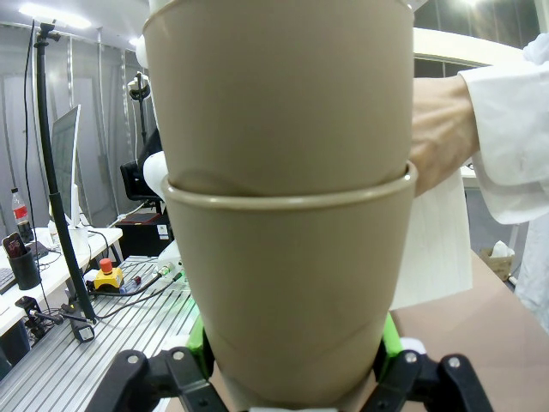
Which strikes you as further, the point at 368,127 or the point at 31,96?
the point at 31,96

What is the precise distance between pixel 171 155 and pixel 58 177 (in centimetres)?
103.0

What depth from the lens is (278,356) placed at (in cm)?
8.3

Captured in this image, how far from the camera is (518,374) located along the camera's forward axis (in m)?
0.29

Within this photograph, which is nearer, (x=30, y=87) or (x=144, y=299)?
(x=144, y=299)

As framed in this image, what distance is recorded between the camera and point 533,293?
0.45 metres

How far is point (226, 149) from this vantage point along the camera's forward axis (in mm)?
62

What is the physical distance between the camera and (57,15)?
2.06 meters

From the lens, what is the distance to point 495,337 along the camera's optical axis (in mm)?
381

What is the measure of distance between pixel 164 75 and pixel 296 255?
0.05 meters

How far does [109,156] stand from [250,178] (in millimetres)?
4205

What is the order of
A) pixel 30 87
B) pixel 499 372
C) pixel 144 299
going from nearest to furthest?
1. pixel 499 372
2. pixel 144 299
3. pixel 30 87

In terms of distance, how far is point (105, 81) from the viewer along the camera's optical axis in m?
3.29

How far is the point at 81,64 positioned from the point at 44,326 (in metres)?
3.42

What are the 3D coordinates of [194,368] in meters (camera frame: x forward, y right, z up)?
(0.087, -0.026, -0.049)

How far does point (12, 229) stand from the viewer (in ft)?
6.82

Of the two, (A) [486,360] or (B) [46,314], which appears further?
(B) [46,314]

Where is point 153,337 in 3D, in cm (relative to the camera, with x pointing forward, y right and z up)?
(66.0, -29.0, -29.2)

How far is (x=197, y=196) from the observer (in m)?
0.07

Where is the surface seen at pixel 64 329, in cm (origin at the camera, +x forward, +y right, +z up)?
(65.6, -57.0, -30.7)

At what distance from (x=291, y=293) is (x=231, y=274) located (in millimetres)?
15

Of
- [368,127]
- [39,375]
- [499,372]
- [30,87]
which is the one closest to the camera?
[368,127]
